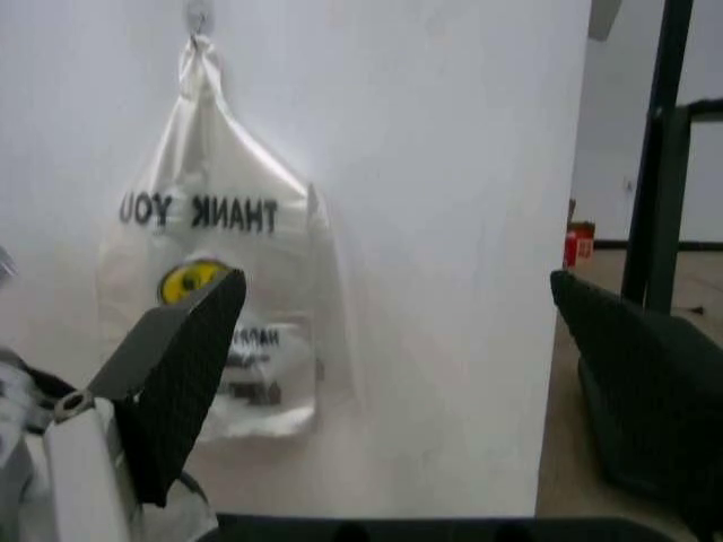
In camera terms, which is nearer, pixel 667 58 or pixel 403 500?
pixel 403 500

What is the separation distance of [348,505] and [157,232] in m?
0.435

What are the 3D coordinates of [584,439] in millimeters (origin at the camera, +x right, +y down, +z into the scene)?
(535, 297, 858)

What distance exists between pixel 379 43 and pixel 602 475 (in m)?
0.792

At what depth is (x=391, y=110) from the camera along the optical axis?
19.58 inches

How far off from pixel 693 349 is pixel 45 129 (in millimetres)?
711

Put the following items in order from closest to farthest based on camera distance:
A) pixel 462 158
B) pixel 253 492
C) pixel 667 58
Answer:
pixel 462 158, pixel 253 492, pixel 667 58

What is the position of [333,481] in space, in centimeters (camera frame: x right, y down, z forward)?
(-4.1, 25.9, 60.3)

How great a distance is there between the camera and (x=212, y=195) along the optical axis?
518mm

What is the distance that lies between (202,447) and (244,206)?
31.6cm

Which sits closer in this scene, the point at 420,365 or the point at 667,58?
the point at 420,365

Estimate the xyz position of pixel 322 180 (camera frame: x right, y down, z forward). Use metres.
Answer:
(-0.051, -0.097, 0.518)

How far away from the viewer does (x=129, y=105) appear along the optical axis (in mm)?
514

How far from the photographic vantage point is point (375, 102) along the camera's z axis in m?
0.496

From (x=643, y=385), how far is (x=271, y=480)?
614 millimetres

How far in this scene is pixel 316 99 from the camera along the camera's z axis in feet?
1.639

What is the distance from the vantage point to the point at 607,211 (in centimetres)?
239.2

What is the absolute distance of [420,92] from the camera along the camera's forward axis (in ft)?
1.614

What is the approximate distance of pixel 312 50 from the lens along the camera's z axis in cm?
48.9

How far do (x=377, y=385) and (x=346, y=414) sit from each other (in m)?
0.063

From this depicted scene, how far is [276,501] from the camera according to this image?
61.6 cm

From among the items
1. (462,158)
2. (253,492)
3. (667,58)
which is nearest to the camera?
(462,158)

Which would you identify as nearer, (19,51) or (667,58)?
(19,51)
